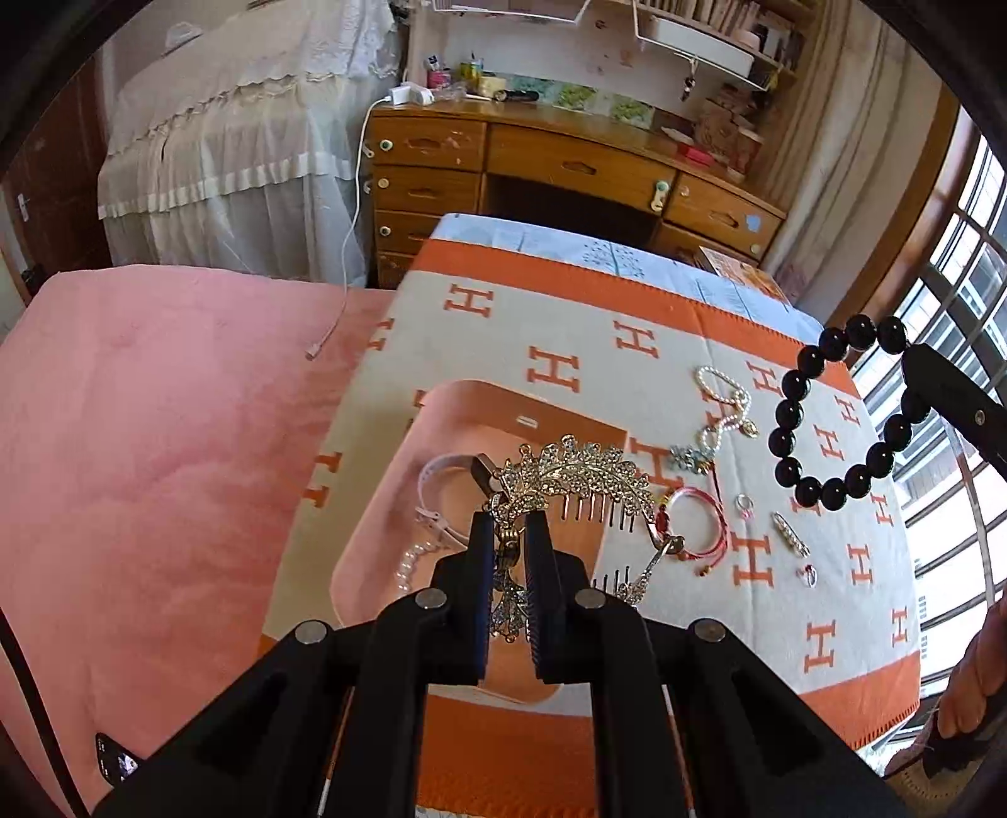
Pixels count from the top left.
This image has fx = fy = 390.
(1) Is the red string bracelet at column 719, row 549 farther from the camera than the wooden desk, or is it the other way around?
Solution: the wooden desk
